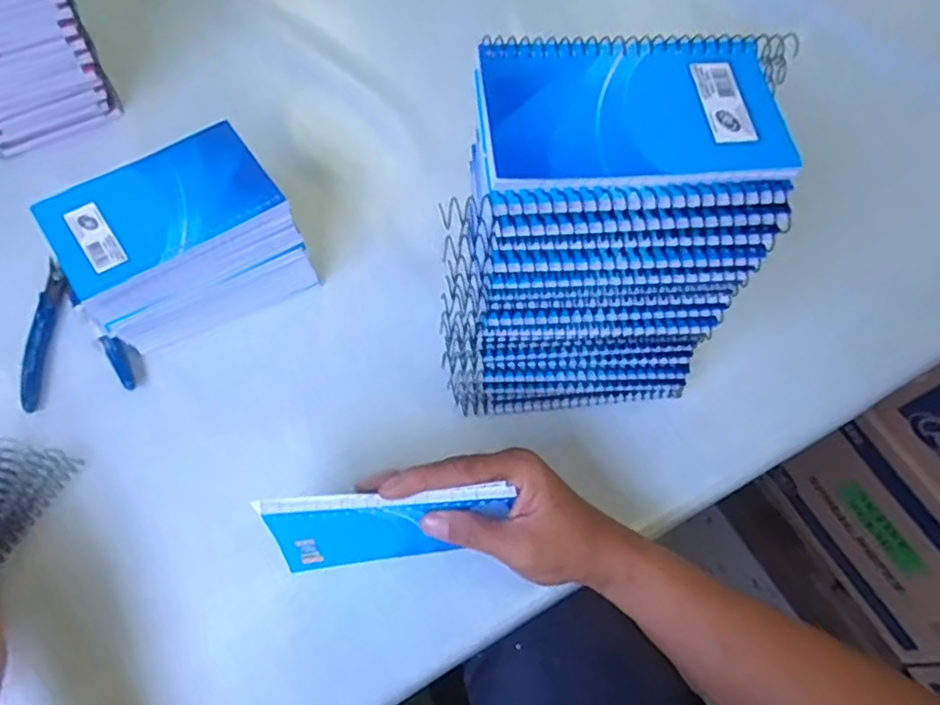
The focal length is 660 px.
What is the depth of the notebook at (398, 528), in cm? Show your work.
Edges: (264, 524), (516, 499)
True size ≈ 14.1 cm
Apparent size = √((516 − 264)² + (524 − 499)²) = 253 px
Distance from the camera = focal length × true size ÷ apparent size = 660 × 14.1 ÷ 253 = 36.8 cm
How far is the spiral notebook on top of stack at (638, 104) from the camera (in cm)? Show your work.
Edges: (479, 118), (780, 108)
True size ≈ 13.4 cm
Apparent size = √((780 − 479)² + (118 − 108)²) = 301 px
Distance from the camera = focal length × true size ÷ apparent size = 660 × 13.4 ÷ 301 = 29.4 cm
